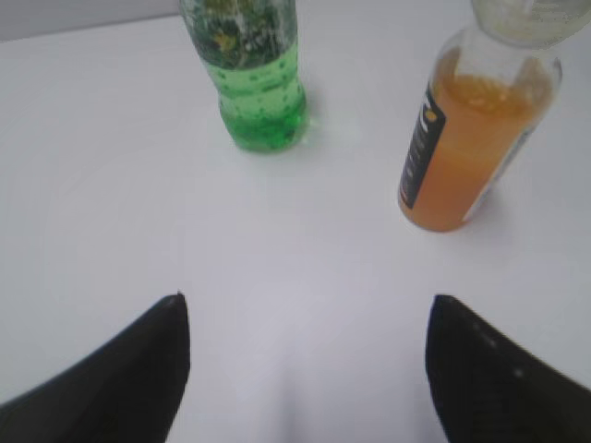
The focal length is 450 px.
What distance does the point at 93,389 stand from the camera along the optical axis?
75 mm

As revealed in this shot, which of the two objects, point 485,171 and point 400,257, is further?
point 400,257

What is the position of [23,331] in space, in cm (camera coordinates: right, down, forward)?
(-16.3, 7.4, 27.1)

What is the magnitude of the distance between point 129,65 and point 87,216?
126 mm

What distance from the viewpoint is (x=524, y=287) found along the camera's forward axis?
26.3 cm

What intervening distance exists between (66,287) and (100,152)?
0.096 m

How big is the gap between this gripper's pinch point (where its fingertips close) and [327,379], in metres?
0.145

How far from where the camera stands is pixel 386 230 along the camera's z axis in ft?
0.931

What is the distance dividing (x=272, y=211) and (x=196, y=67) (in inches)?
5.37

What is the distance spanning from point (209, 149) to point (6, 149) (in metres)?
0.145

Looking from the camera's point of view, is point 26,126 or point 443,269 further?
point 26,126

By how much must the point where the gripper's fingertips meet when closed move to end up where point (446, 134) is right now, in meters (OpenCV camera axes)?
(0.061, -0.064, 0.073)

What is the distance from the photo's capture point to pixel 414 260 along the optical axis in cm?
27.4

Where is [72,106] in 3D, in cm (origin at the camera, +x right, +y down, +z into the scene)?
(-16.7, -7.5, 33.8)

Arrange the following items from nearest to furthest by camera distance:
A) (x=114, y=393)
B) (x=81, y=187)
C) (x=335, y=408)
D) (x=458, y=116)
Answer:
(x=114, y=393) < (x=458, y=116) < (x=335, y=408) < (x=81, y=187)

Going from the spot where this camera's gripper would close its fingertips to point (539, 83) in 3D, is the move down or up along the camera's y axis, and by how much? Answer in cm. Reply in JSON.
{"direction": "up", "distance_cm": 7.7}

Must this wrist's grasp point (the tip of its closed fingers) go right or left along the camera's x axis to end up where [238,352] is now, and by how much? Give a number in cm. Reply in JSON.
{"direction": "left", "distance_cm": 3.6}

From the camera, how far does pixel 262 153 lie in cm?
31.2

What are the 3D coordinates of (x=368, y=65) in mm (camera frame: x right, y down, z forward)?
(52, -106, 339)

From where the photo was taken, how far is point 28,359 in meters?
0.264

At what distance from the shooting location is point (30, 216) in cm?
30.2

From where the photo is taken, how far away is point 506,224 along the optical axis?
280 millimetres

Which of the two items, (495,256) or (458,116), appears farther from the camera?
(495,256)

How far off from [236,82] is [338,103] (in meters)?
0.097

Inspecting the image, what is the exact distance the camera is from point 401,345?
0.835 feet

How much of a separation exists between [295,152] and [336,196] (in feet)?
0.142

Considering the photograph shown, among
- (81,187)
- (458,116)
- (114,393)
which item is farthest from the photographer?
(81,187)
